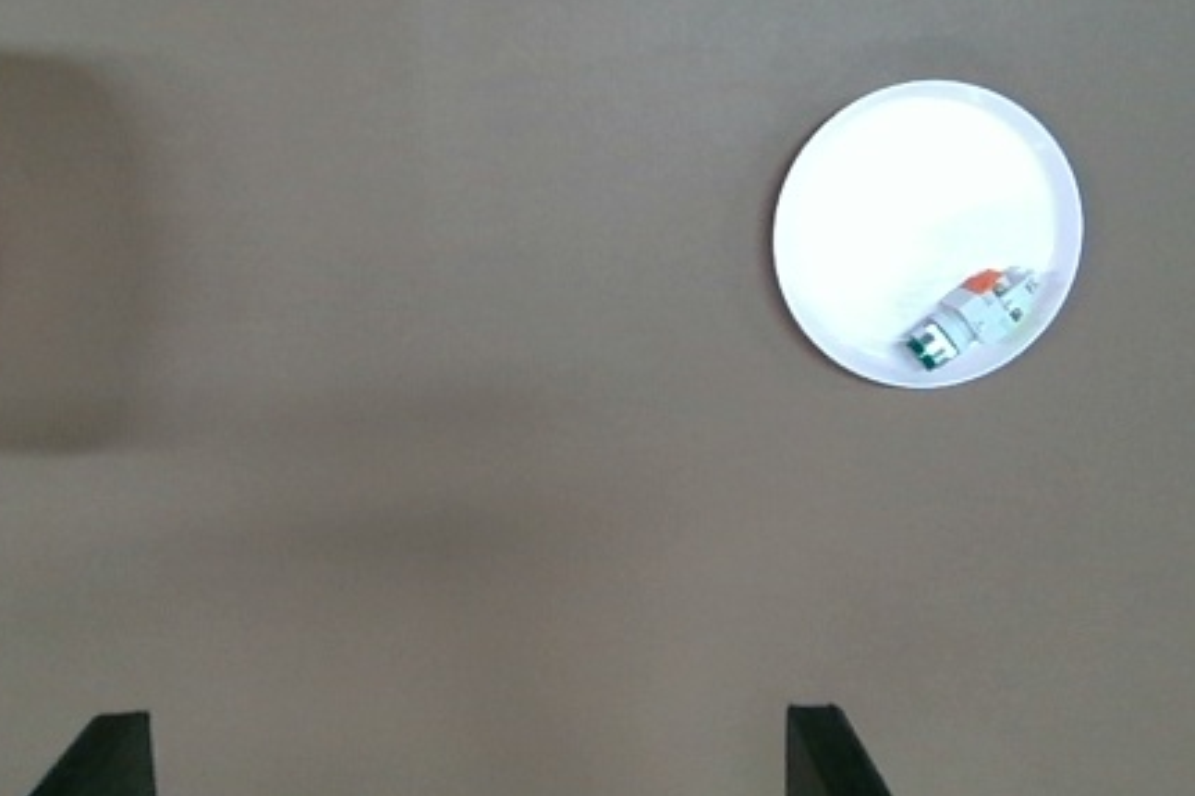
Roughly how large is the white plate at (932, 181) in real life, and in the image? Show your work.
Physical size ≈ 18.4 cm
Edge pixels: (928, 81), (928, 386)
Apparent size = 386 − 81 = 305 px
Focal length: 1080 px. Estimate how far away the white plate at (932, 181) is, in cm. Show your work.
Depth = focal length × physical size ÷ apparent size = 1080 × 18.4 ÷ 305 = 65.2 cm
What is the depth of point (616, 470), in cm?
69.1
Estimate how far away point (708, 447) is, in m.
0.687
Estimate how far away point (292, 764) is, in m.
0.729
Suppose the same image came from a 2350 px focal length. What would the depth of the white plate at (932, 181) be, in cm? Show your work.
Depth = focal length × physical size ÷ apparent size = 2350 × 18.4 ÷ 305 = 141.8 cm
